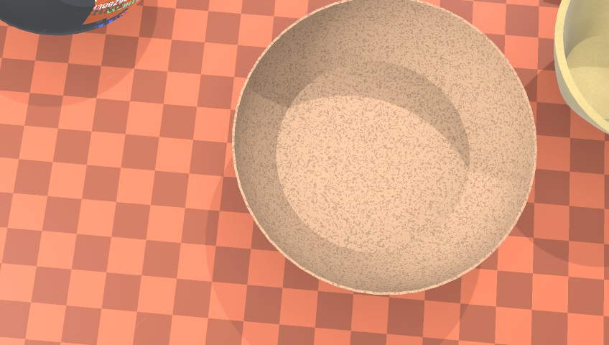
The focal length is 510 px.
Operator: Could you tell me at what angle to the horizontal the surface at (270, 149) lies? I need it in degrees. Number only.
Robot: 47
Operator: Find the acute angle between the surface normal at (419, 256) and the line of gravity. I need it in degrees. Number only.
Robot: 53
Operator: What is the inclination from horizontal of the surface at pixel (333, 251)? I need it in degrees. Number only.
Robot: 49
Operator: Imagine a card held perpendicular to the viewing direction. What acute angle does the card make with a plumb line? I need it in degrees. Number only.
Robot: 82
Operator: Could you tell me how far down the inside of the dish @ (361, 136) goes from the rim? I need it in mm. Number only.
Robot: 40
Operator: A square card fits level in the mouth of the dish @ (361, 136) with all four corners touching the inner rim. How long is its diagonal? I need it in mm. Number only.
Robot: 136
